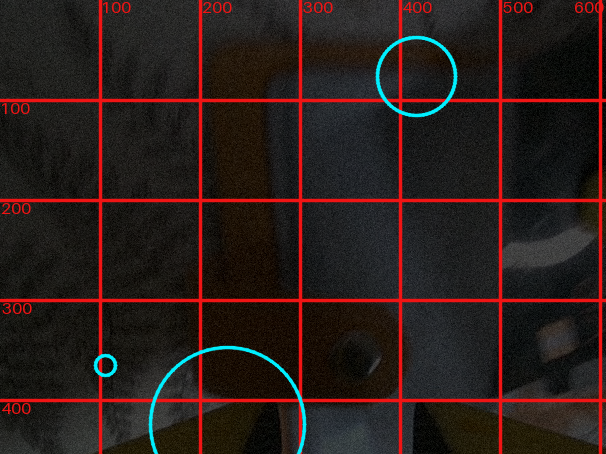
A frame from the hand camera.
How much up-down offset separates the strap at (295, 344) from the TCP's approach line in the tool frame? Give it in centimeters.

Approximately 1.0 centimetres up.

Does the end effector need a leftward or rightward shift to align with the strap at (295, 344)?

Confirmed: left.

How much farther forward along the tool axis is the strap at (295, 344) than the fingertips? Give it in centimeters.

0.9 centimetres in the pointing direction.

